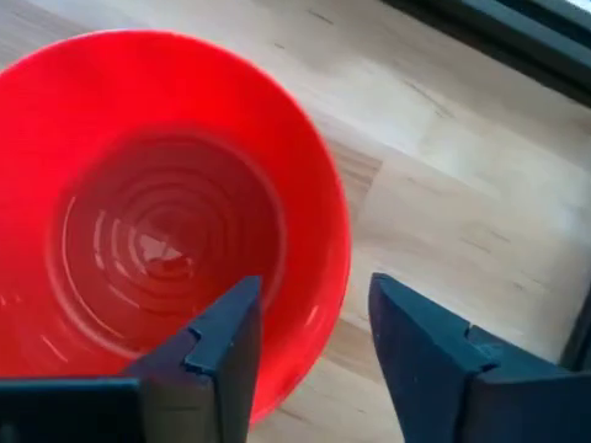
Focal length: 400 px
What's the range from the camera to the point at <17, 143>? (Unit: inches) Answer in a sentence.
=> Its depth is about 4.9 inches.
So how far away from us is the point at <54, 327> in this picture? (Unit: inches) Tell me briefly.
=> Around 5.3 inches.
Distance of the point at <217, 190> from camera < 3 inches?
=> no
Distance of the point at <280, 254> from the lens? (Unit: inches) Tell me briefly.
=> About 5.9 inches from the camera.
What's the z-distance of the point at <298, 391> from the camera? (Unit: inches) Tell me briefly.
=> Somewhere near 6.1 inches.
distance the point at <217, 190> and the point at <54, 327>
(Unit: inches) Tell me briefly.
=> Somewhere around 2.9 inches.
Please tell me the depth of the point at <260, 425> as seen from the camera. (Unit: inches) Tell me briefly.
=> 6.0 inches from the camera.
